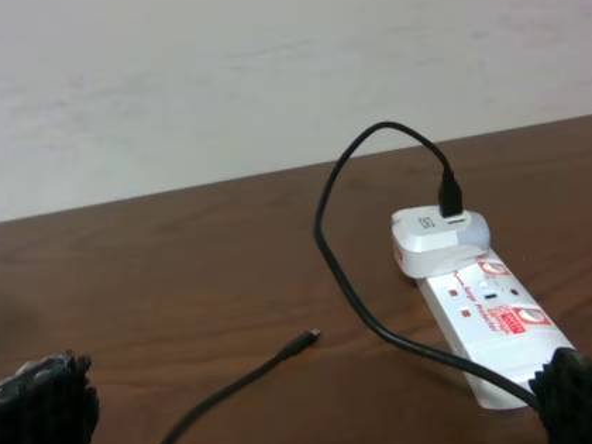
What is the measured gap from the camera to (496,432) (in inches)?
9.90

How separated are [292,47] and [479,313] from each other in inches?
15.14

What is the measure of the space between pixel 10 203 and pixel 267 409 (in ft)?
1.64

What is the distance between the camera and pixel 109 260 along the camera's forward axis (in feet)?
1.62

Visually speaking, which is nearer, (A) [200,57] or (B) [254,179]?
(A) [200,57]

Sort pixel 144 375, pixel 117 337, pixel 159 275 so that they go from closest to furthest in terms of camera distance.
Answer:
pixel 144 375, pixel 117 337, pixel 159 275

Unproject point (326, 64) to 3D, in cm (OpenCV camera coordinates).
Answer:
(3.7, -19.1, 55.6)

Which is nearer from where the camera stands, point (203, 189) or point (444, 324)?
point (444, 324)

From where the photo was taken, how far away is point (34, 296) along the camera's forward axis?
1.505ft

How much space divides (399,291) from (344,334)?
0.06 meters

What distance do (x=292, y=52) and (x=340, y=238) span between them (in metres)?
0.24

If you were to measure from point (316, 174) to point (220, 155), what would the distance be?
0.417 ft

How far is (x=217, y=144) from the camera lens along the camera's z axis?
0.59 metres

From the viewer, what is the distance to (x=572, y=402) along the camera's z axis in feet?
0.28

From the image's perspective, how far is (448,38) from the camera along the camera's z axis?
55.4 cm

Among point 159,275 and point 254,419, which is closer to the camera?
point 254,419

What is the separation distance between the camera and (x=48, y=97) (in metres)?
0.55

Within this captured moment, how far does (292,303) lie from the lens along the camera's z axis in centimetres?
38.1

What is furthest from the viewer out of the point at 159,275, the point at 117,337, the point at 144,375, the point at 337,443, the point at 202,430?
the point at 159,275

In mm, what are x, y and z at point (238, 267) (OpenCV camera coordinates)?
(-55, 43, 440)

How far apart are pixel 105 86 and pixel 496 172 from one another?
469mm

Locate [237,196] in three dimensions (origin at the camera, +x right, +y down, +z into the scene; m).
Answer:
(-0.073, -0.031, 0.573)

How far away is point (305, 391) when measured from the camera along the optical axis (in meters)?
0.30
